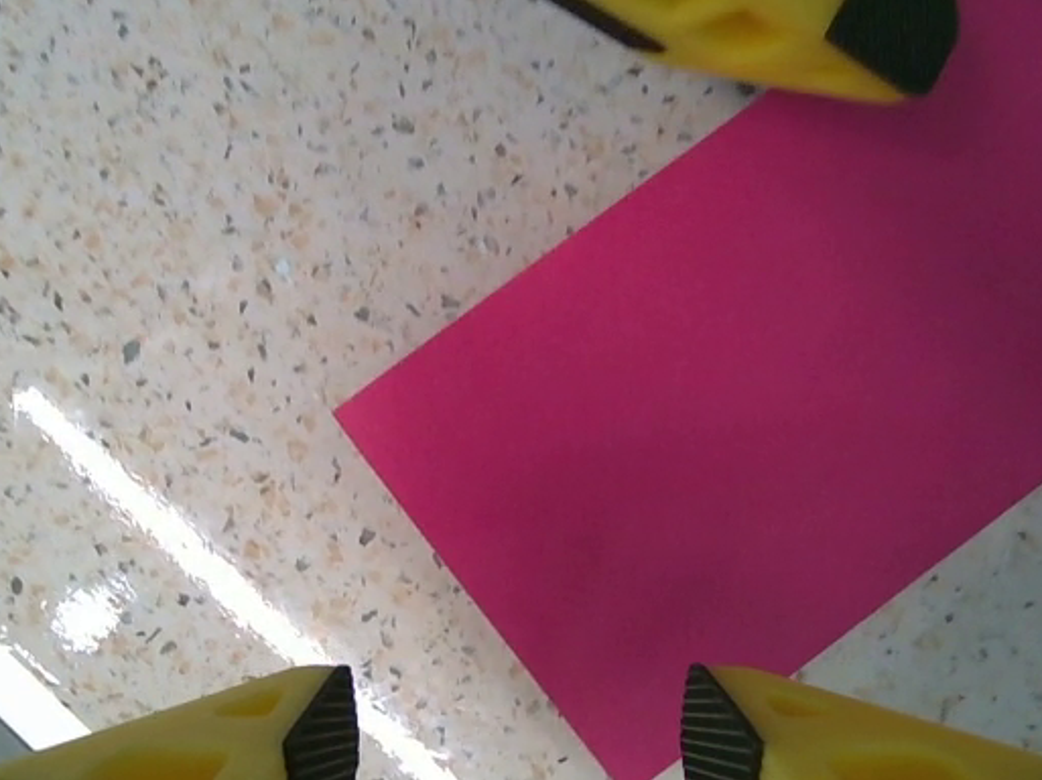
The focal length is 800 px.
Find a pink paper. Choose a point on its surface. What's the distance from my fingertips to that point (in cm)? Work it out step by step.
Where the fingertips would meet: pixel (520, 705), depth ≈ 9.3 cm
Pink paper: pixel (693, 443), depth ≈ 16.1 cm
Forward = object depth - fingertip depth = 16.1 - 9.3 = 6.8 cm
Right of the fingertips ≈ 3.6 cm
Down from the fingertips ≈ -2.8 cm
Total distance = √(forward² + right² + down²) = √(6.8² + 3.6² + (-2.8)²) = 8.2 cm
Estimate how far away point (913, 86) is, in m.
0.107
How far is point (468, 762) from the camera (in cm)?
16.1
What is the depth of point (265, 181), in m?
0.164
